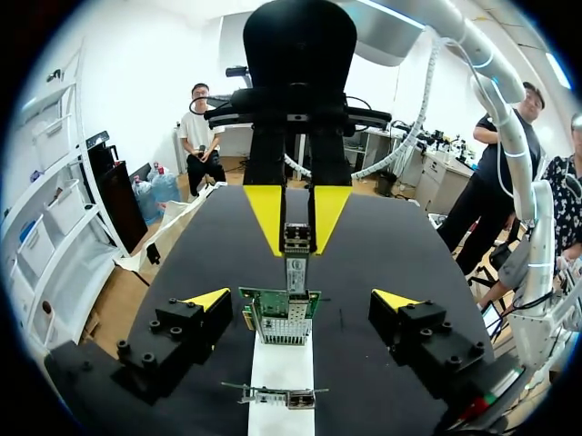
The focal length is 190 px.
Compute the depth of the small metal optical module at pixel (298, 242) in camera coordinates. Measure in inches.
4.8

Which lies at a shorter distance from the camera: the point at (390, 277) or the green card at pixel (281, 315)?
green card at pixel (281, 315)

Report the depth value at the point at (221, 272). Measure in inches.
12.8

Depth estimate for the point at (266, 173), please. Measure in inches.
5.0

